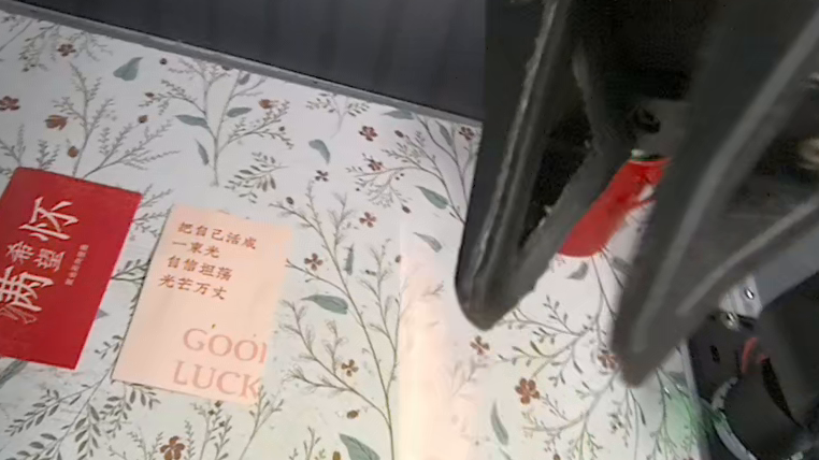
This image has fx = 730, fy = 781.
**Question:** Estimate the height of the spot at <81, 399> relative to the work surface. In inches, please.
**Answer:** 0.0

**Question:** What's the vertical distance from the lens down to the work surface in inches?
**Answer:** 18.0

